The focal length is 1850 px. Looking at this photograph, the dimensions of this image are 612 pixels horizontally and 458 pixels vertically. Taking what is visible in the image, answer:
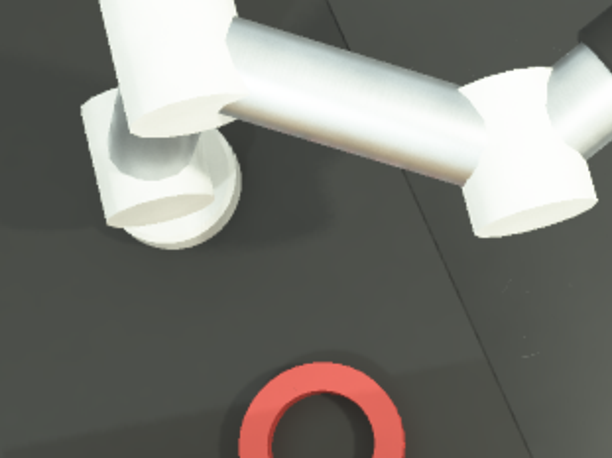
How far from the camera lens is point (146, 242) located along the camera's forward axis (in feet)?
4.48

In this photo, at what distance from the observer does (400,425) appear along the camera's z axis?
1.31m

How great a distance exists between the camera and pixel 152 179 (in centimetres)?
124.0

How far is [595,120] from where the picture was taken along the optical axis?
41.52 inches

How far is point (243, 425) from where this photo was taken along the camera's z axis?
1325 millimetres

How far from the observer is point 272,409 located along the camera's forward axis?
132.4 centimetres
